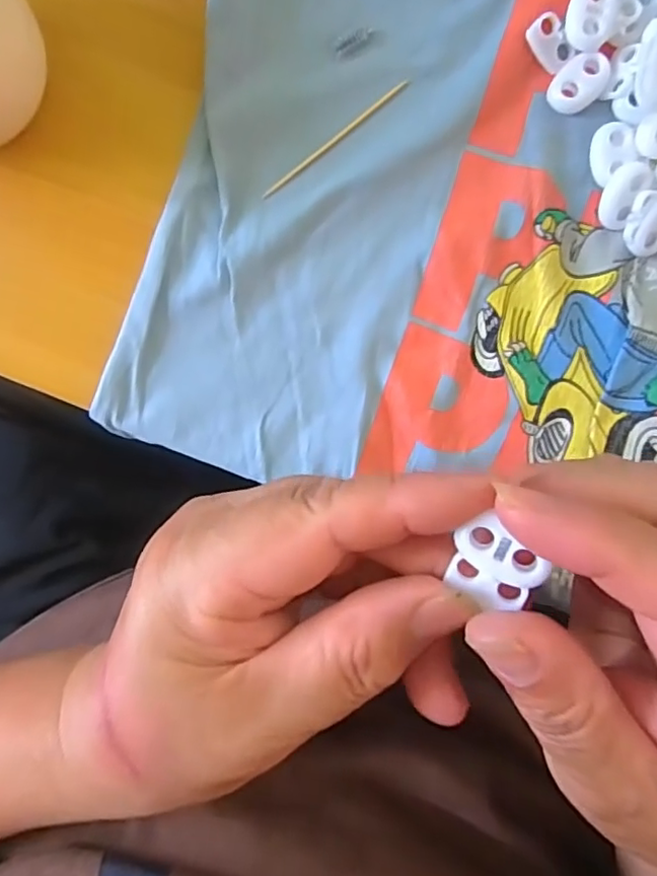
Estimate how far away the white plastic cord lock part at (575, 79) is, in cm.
19.7
